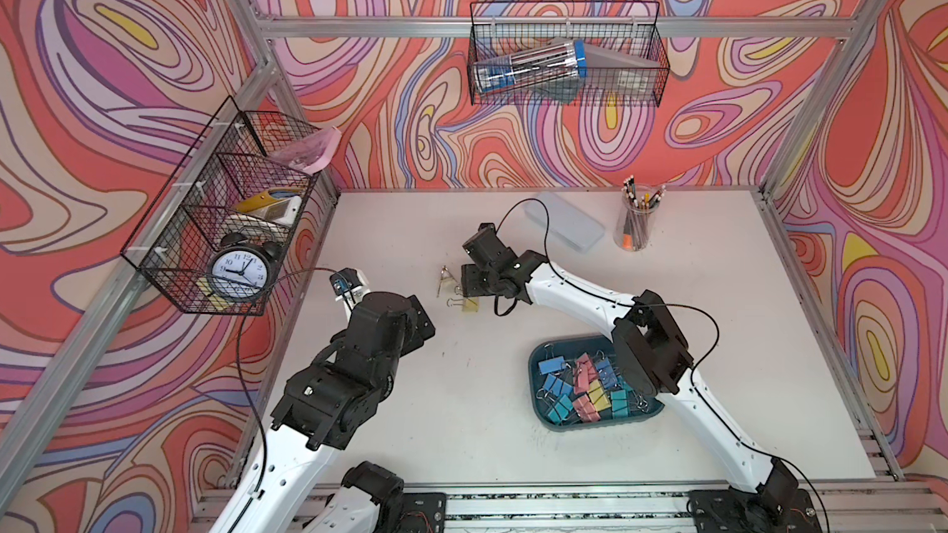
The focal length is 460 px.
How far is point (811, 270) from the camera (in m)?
1.10
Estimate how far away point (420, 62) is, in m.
0.99
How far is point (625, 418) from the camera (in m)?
0.83
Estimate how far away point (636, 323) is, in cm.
66.6
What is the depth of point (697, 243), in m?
1.12
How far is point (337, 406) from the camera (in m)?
0.46
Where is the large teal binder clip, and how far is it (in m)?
(618, 400), 0.857 m
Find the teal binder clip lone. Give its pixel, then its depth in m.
(560, 410), 0.841 m
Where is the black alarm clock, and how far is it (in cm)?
(239, 270), 68.7 cm
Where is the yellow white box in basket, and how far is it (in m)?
(281, 204), 0.759 m
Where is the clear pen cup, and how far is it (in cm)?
(636, 214), 101.5 cm
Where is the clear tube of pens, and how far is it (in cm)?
(568, 58), 79.8 cm
